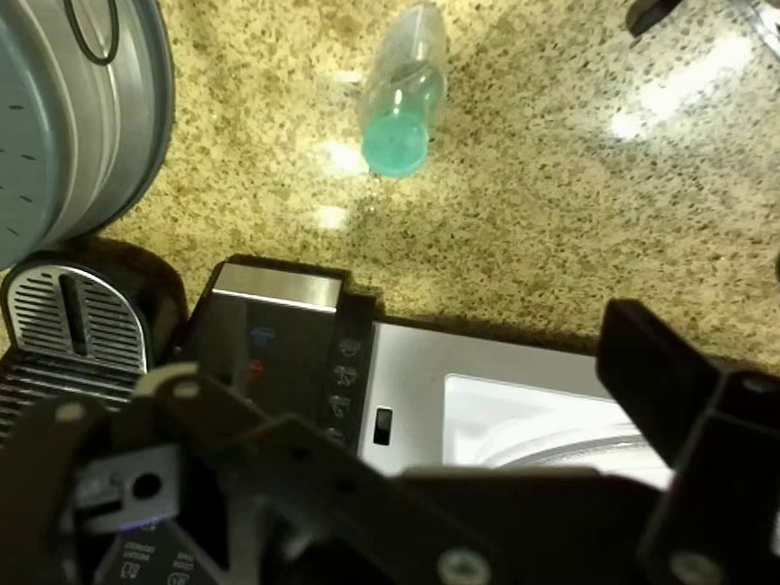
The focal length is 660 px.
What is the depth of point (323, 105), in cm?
34.4
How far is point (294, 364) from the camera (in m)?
0.330
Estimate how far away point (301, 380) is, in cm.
32.2
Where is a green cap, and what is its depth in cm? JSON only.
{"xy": [395, 139], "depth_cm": 22.4}
